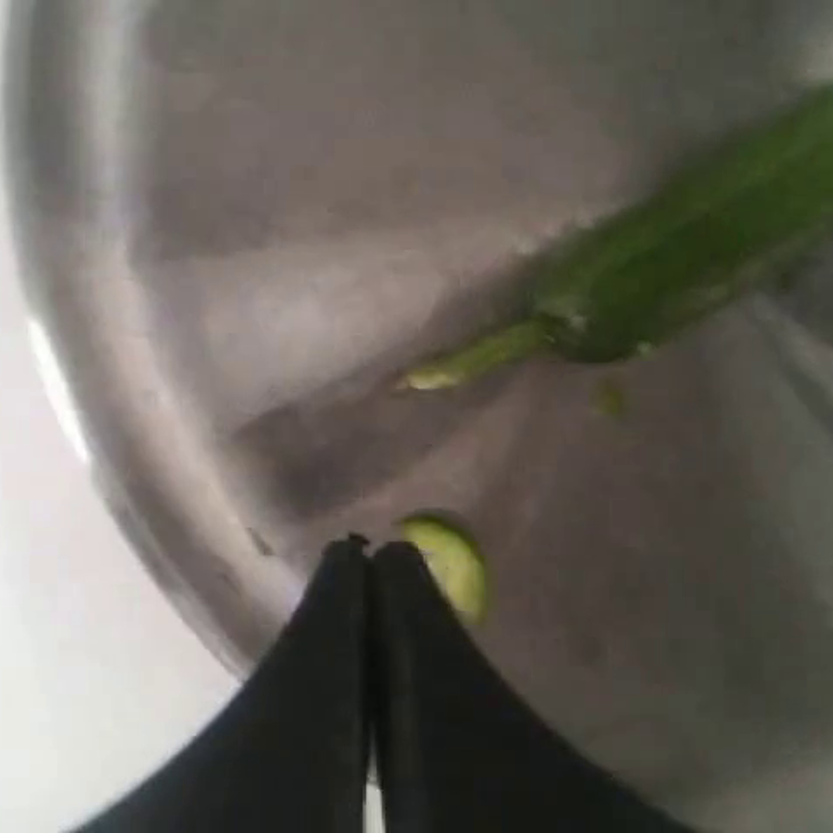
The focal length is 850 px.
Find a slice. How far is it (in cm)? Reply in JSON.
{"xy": [452, 564], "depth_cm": 17.5}
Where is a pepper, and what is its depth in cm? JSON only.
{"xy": [708, 233], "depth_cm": 17.0}
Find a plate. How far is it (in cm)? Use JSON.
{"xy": [328, 209], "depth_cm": 17.5}
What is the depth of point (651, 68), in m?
0.19
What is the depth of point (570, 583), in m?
0.18
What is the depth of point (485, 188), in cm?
18.1
